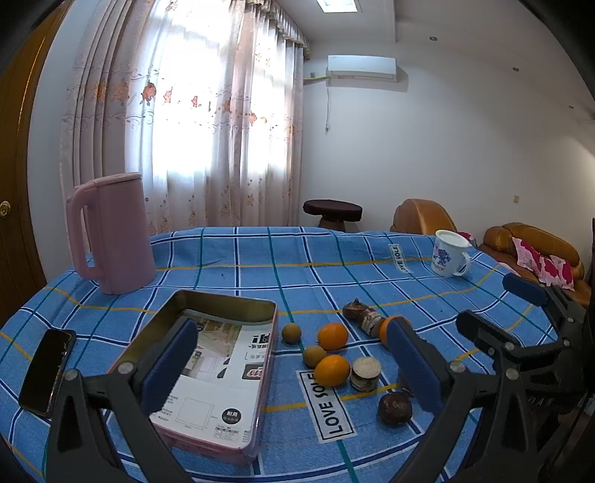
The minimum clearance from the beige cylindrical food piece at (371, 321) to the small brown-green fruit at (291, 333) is 87 mm.
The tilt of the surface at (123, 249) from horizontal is 85 deg.
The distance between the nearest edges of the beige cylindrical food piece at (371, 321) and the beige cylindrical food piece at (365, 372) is 64 mm.
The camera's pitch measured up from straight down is 70 deg.
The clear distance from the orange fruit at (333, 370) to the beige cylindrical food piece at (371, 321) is 79 mm.
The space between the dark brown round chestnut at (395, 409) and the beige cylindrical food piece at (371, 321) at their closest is 108 mm.
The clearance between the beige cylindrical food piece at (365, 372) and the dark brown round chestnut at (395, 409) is 22 mm.
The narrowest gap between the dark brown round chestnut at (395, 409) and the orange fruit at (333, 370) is 46 mm.
